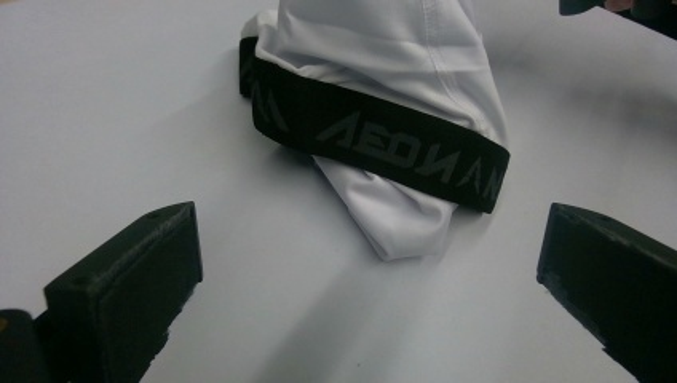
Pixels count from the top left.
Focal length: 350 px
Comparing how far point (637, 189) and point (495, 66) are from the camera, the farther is point (495, 66).
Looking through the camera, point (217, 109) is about 0.23 metres away.
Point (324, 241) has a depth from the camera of 0.19 metres.
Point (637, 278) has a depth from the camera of 0.07 metres.
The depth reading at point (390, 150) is 0.17 metres.
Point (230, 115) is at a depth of 0.22 metres.
